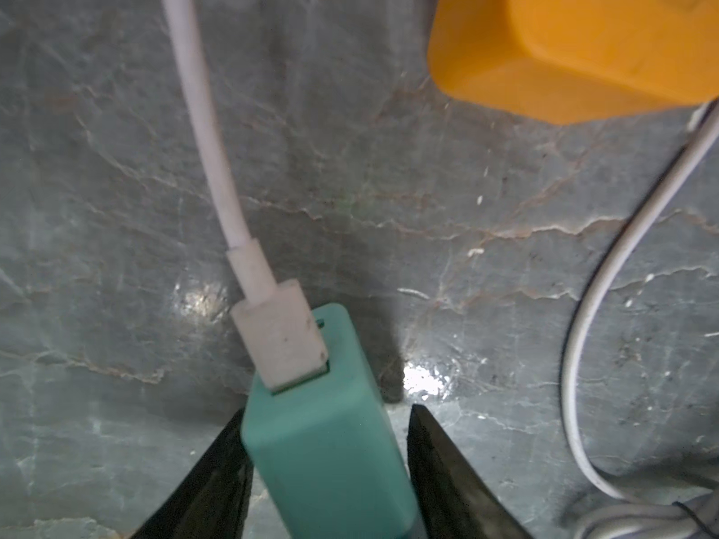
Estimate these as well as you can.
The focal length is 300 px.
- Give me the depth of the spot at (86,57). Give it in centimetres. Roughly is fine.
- 6 centimetres
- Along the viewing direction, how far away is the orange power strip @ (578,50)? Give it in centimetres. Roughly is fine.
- 6 centimetres
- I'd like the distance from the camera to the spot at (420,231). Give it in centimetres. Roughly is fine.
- 9 centimetres
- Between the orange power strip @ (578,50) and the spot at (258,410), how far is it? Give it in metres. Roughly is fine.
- 0.09 metres
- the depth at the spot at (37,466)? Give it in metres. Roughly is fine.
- 0.09 metres
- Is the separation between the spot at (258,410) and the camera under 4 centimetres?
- nope
